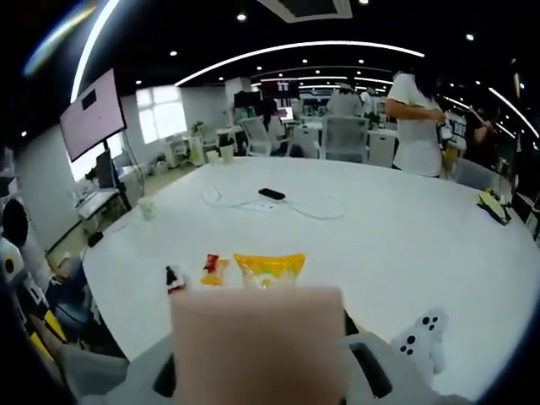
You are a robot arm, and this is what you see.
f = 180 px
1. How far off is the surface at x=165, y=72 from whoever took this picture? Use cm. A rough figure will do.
approx. 314 centimeters
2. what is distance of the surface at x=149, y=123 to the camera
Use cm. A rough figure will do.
approx. 369 centimeters
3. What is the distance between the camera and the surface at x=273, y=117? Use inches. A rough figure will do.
approx. 79 inches
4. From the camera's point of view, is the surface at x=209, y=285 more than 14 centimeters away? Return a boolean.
true
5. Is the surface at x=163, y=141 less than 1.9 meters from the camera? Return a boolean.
false
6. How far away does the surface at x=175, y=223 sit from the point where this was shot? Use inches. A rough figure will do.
approx. 23 inches
